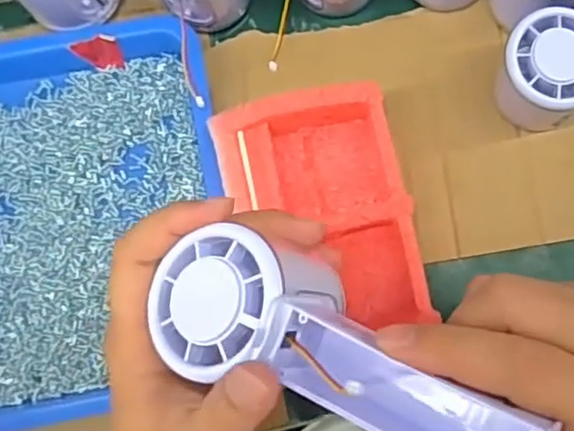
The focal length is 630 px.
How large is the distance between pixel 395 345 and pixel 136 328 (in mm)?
108

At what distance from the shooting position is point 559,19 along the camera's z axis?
324 millimetres

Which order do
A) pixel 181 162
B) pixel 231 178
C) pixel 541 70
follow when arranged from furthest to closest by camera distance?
1. pixel 181 162
2. pixel 231 178
3. pixel 541 70

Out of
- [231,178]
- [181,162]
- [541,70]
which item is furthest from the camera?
[181,162]

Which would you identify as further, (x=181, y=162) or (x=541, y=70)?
(x=181, y=162)

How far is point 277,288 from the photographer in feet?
0.760

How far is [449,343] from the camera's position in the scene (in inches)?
7.49

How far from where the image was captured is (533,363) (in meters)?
0.180

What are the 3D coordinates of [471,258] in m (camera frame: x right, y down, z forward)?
(0.115, 0.027, 0.381)

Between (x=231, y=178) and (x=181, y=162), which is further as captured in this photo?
(x=181, y=162)

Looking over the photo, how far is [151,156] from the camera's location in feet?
1.364

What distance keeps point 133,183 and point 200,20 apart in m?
0.107

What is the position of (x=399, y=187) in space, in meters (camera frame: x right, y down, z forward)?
(0.063, -0.016, 0.346)

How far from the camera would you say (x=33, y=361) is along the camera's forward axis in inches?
15.97

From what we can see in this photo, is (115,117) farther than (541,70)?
Yes

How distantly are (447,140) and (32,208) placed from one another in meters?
0.253

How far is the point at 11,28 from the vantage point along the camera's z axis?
447 millimetres

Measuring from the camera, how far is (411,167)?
389mm

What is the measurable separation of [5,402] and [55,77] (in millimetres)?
193

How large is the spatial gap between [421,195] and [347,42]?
10.8 centimetres

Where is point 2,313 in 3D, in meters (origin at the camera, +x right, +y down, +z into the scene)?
(-0.160, 0.058, 0.417)

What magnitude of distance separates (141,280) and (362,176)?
16.3cm

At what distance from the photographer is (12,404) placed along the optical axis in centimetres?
40.2
